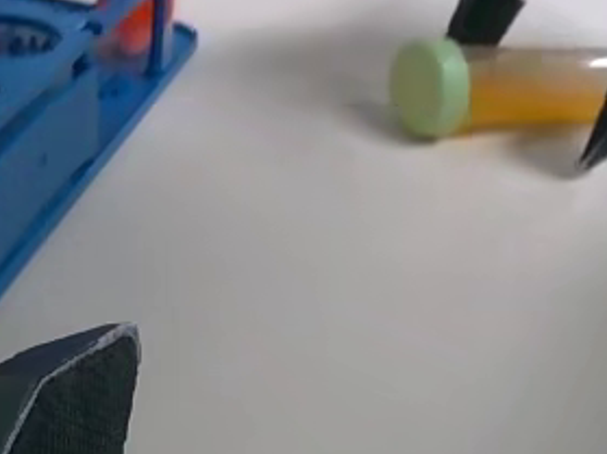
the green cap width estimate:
3.0 centimetres
